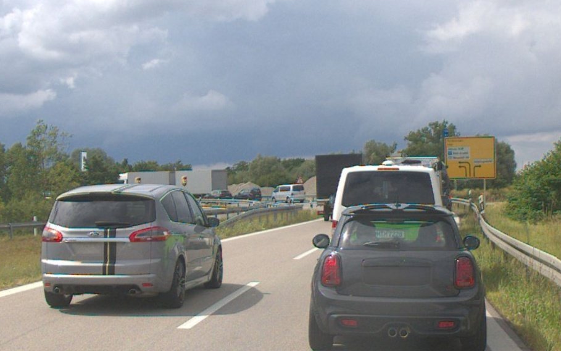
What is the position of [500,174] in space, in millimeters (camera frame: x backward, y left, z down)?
(-79806, -17603, -49)

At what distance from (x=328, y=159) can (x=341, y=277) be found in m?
40.7

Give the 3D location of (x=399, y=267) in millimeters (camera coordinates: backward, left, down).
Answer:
(-9315, -1114, 824)

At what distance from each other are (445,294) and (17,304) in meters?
7.02

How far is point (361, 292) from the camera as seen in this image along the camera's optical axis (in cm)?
943

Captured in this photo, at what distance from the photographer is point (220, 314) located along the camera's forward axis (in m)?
12.7

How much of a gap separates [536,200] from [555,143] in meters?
6.34

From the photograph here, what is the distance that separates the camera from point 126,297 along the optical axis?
12.2 meters

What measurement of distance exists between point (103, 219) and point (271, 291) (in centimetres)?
413

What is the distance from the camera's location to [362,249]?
31.1 ft

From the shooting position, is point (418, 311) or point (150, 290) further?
point (150, 290)

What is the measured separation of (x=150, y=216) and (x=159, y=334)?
199 cm

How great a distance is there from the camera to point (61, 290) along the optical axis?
12.2 m

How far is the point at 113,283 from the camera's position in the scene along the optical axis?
12063 mm

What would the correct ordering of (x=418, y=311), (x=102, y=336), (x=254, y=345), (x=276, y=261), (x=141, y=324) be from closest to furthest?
(x=418, y=311) < (x=254, y=345) < (x=102, y=336) < (x=141, y=324) < (x=276, y=261)

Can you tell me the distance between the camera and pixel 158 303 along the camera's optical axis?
41.6 feet

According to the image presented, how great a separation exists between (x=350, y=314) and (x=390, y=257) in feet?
2.10

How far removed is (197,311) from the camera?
13.0 m

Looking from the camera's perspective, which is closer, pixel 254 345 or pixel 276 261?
pixel 254 345

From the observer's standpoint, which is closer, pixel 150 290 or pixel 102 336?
pixel 102 336

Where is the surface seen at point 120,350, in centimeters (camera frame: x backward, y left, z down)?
(-977, 157, 163)

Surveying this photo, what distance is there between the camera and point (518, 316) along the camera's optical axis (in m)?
12.1

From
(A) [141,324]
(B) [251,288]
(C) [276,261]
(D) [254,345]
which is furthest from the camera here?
(C) [276,261]
